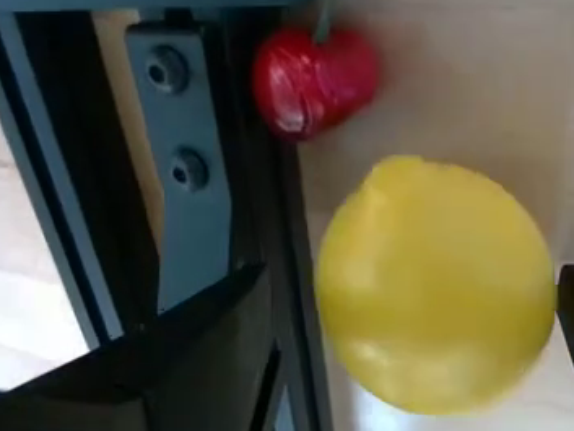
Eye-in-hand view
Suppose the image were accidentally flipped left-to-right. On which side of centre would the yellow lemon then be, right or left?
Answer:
left
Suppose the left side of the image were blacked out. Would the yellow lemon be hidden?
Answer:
no
